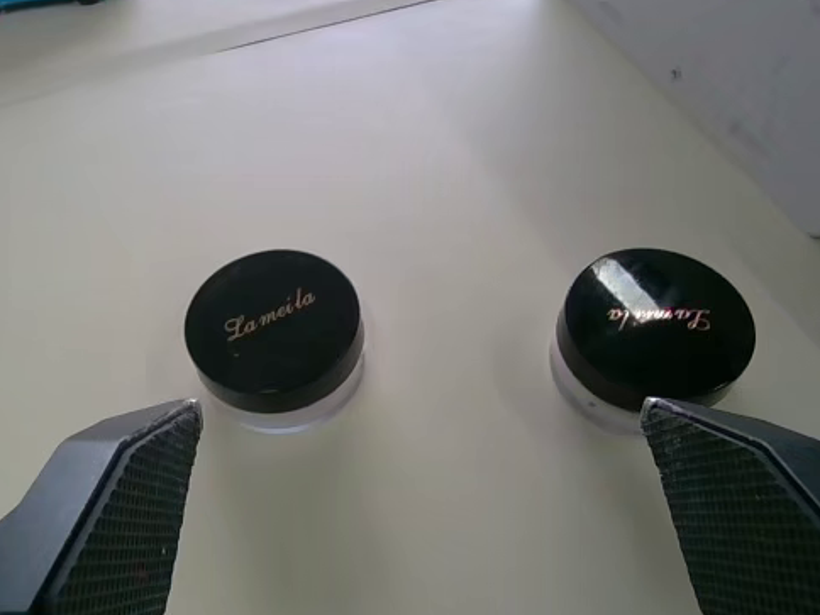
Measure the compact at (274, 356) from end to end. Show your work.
True span ≈ 5.3 cm
Edges: (274, 251), (274, 431)
Apparent span = 431 - 251 = 180 px
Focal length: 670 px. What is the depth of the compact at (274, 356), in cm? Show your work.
Depth = focal length × true span / apparent span = 670 × 5.3 / 180 = 19.7 cm
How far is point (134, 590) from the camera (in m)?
0.074
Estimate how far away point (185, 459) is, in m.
0.096
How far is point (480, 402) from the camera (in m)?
0.197
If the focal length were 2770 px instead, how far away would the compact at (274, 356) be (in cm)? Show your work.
Depth = focal length × true span / apparent span = 2770 × 5.3 / 180 = 81.6 cm
